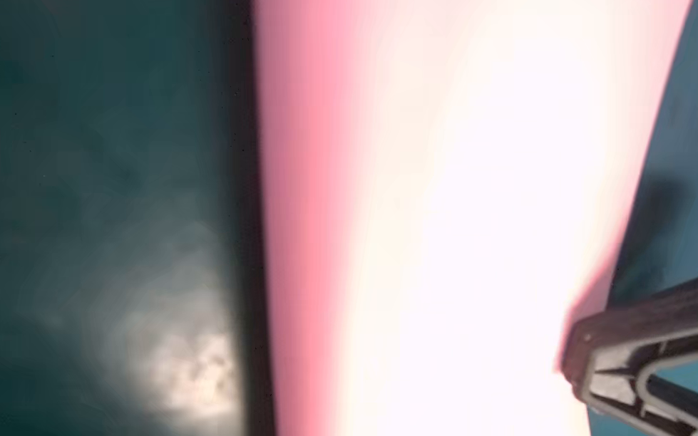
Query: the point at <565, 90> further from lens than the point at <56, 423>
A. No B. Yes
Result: B
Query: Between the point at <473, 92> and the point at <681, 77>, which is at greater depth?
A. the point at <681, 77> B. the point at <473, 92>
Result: A
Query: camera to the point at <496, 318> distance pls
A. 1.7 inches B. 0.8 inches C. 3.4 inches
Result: C
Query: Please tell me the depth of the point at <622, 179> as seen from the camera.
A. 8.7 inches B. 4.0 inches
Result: B
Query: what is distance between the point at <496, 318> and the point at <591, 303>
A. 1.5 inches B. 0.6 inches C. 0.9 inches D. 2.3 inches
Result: A
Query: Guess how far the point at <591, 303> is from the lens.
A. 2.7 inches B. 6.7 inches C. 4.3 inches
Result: C
